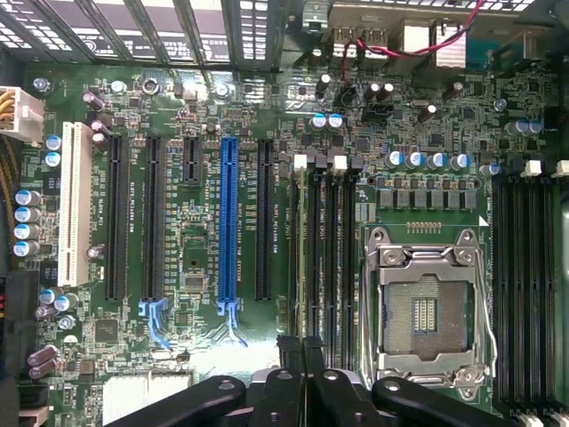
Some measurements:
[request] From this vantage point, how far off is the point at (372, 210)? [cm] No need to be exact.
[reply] Its depth is about 21 cm.
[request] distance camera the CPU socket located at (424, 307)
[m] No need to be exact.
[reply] The camera is 0.21 m from the CPU socket located at (424, 307).
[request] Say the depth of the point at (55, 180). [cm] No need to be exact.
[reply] Estimated at 19 cm.
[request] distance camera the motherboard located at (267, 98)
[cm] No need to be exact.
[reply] It's about 21 cm away.
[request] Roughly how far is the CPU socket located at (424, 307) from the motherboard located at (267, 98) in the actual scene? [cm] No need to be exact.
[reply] Around 16 cm.
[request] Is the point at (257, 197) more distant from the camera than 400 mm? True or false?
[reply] false
